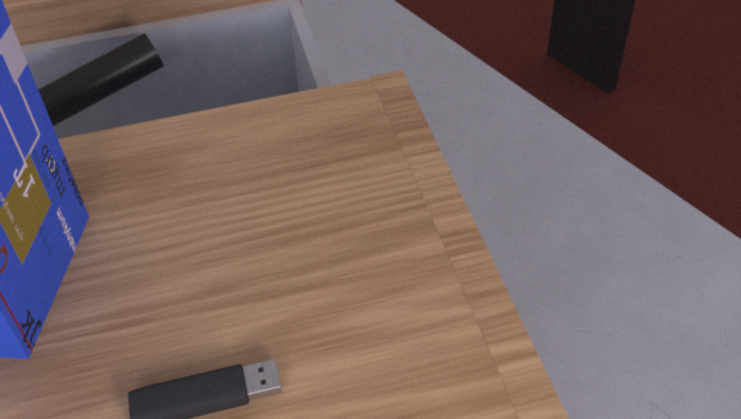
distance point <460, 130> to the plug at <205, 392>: 666 mm
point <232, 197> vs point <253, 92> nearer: point <232, 197>
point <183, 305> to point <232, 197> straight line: 60 mm
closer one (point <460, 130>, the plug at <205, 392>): the plug at <205, 392>
